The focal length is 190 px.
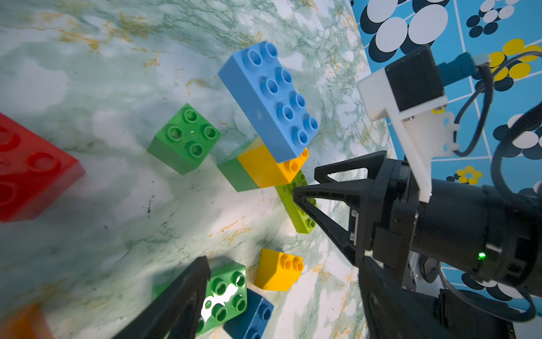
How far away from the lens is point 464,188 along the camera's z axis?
13.5 centimetres

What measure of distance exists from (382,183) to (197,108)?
0.167 metres

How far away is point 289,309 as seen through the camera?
0.662 feet

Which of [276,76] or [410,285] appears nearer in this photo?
[276,76]

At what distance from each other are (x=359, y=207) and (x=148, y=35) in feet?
0.699

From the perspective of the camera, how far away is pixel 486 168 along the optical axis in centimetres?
45.4

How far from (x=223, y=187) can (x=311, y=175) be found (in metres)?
0.131

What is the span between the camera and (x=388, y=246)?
0.124 meters

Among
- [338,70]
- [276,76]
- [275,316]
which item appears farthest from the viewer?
[338,70]

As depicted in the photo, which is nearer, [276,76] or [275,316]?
[276,76]

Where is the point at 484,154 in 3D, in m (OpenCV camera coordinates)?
(0.486, -0.010, 0.449)

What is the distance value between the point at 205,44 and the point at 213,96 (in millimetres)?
52

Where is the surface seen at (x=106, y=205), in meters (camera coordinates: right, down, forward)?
(-0.114, 0.028, 0.124)

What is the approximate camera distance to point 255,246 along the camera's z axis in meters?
0.190

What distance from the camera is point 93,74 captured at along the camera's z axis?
5.19 inches

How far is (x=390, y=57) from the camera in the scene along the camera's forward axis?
1.713 ft

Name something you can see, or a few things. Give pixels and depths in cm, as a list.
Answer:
- green brick (235,176): 17.0 cm
- blue brick (269,96): 10.3 cm
- yellow brick (263,171): 14.1 cm

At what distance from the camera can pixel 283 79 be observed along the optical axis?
0.111 metres
